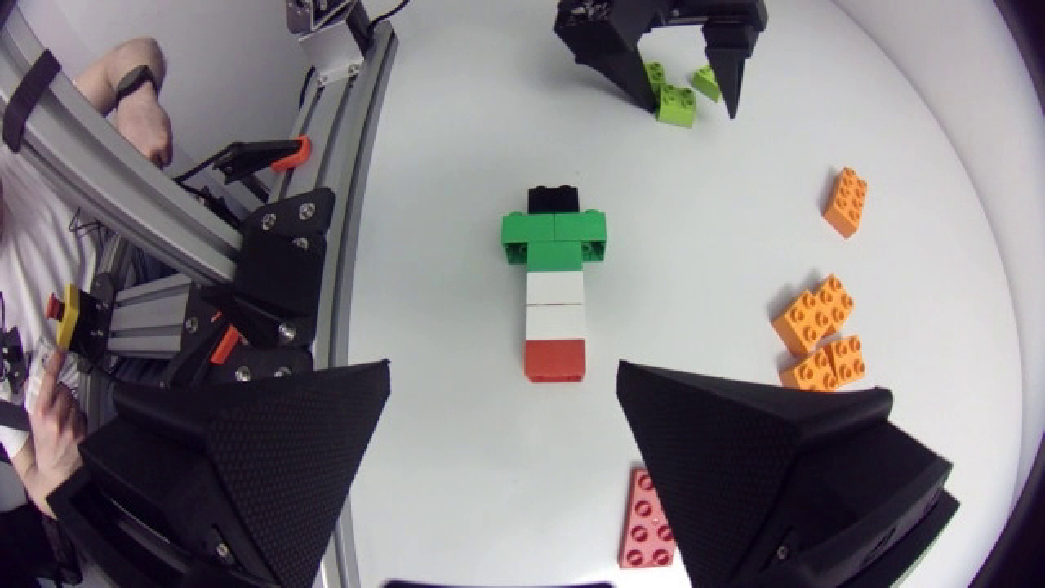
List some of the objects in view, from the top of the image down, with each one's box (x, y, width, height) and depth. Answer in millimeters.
1. lime green toy brick: [645, 62, 21, 34]; 274 mm
2. lime green toy brick: [691, 65, 31, 38]; 277 mm
3. lime green toy brick: [656, 85, 40, 42]; 262 mm
4. stacked toy brick figure: [501, 186, 106, 196]; 215 mm
5. lime green toy brick: [555, 209, 52, 52]; 215 mm
6. lime green toy brick: [501, 212, 54, 53]; 221 mm
7. lime green toy brick: [526, 242, 57, 29]; 213 mm
8. orange toy brick: [772, 291, 59, 67]; 181 mm
9. red toy brick: [524, 340, 62, 42]; 189 mm
10. orange toy brick: [780, 348, 59, 44]; 166 mm
11. orange toy brick: [619, 469, 57, 99]; 158 mm

